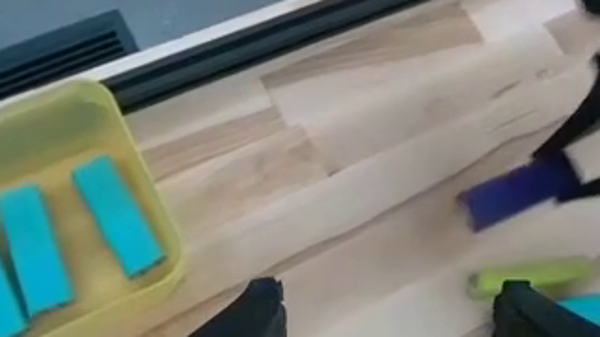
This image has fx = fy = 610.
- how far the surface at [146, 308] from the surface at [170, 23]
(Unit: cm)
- 115.8cm.
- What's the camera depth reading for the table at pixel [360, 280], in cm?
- 38.1cm.
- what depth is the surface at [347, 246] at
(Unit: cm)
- 38.9cm.
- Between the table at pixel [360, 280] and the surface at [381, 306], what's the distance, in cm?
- 2.1cm.
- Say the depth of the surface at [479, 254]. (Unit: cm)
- 39.5cm.
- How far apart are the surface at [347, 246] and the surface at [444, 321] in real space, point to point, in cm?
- 7.8cm.
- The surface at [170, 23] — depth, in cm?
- 142.2cm.
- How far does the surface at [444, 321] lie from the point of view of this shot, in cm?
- 37.5cm.
